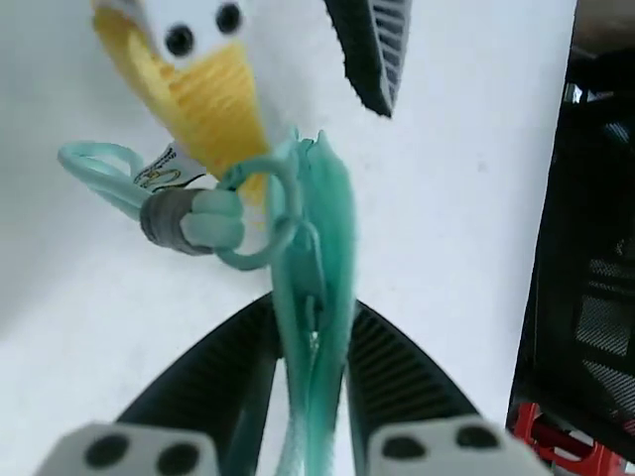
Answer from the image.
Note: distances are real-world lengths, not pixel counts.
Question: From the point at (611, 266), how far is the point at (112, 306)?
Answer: About 22.6 inches

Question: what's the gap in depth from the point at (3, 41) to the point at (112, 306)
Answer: About 2.1 inches

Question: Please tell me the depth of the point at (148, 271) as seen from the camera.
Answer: About 10.8 inches

